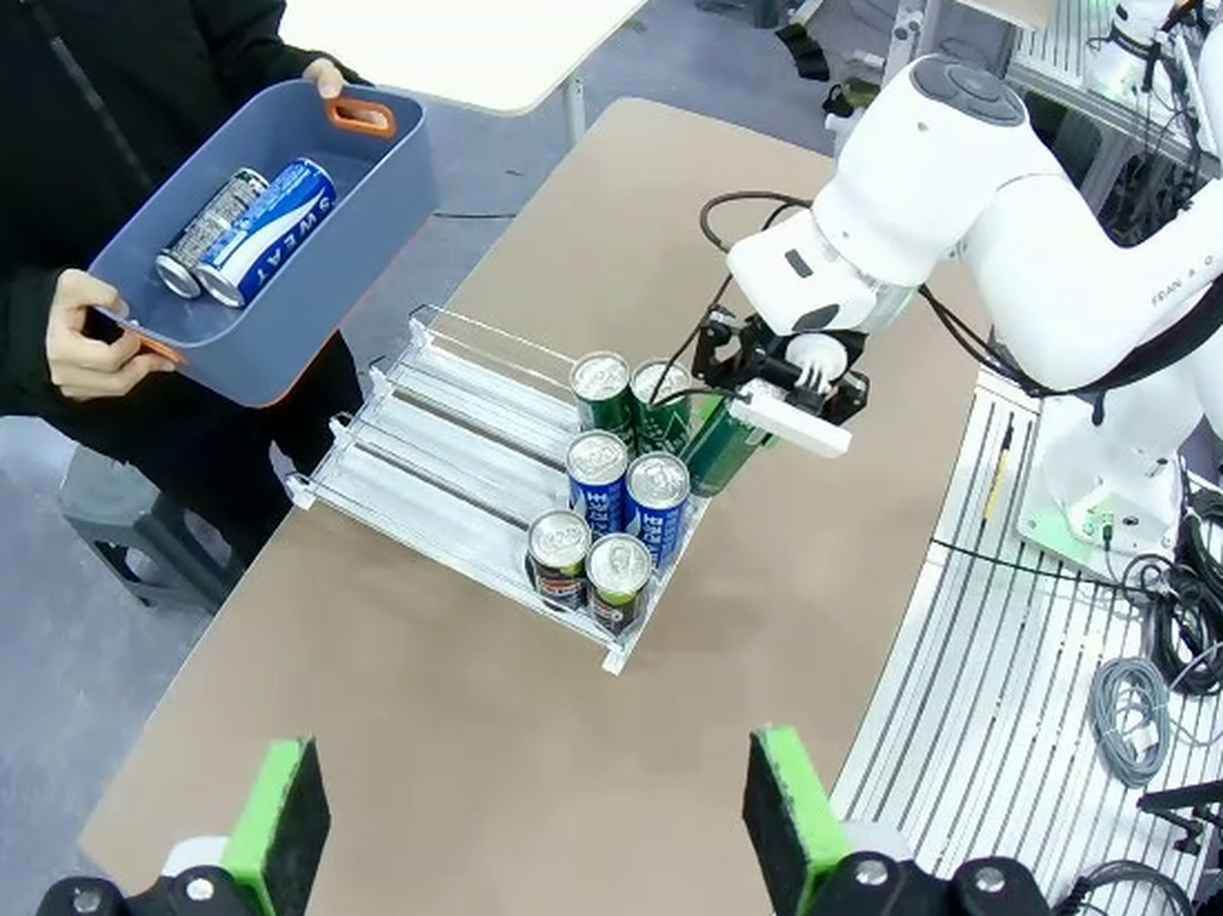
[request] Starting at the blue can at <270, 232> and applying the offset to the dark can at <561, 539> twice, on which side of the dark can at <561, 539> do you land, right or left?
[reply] Right
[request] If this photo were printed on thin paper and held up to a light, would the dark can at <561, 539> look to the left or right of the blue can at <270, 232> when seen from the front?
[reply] Right
